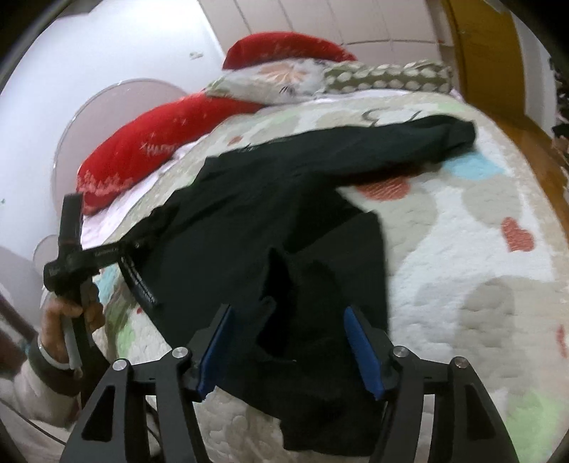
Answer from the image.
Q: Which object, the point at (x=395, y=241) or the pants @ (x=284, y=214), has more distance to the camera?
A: pants @ (x=284, y=214)
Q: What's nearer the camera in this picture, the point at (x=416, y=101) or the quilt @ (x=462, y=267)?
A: quilt @ (x=462, y=267)
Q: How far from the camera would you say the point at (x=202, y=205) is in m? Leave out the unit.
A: 0.283
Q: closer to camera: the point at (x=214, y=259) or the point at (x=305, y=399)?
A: point at (x=305, y=399)
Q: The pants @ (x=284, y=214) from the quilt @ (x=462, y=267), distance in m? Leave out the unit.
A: 0.163
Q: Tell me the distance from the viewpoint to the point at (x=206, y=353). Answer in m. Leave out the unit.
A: 0.075
